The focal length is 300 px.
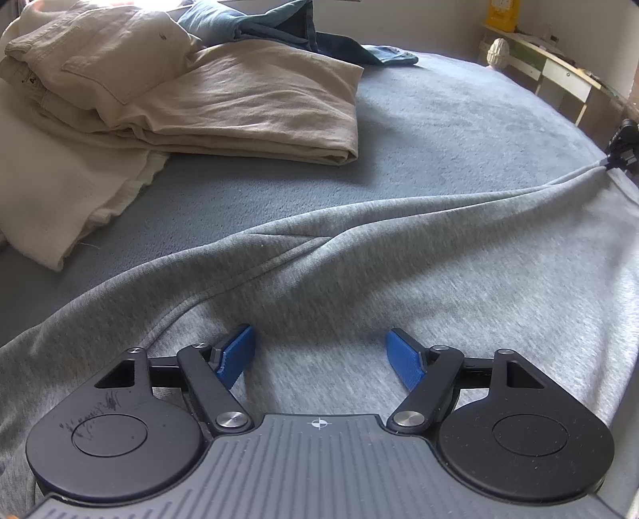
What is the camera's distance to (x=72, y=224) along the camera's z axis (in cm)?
19.1

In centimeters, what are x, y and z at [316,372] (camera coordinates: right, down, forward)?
(-0.3, 5.5, 14.6)

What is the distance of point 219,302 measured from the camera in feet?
0.506

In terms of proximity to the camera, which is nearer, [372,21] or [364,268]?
[364,268]

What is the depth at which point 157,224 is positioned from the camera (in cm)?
21.3

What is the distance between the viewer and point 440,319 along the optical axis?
0.544 feet

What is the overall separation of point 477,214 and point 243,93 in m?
0.248

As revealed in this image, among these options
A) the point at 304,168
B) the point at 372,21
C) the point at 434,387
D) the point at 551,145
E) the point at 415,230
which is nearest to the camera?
the point at 434,387

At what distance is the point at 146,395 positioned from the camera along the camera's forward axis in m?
0.066

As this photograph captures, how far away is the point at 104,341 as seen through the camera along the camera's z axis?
5.32 inches

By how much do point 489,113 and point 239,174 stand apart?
0.459 m

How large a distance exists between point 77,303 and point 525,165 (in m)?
0.493

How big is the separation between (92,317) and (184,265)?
66mm

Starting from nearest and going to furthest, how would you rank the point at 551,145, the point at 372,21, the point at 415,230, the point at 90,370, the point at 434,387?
the point at 434,387 < the point at 90,370 < the point at 415,230 < the point at 551,145 < the point at 372,21

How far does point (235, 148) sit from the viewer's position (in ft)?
0.848

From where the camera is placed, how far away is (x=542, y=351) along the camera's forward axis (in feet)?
0.506

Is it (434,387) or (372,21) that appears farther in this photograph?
(372,21)

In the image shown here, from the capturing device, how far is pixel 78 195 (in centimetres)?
20.1

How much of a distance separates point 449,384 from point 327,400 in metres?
0.075

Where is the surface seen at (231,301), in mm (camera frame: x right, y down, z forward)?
(-49, 20, 156)

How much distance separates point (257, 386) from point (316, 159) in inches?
8.03

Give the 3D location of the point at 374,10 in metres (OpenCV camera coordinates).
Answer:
(0.256, -1.268, 1.091)

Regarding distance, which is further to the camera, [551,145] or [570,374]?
[551,145]
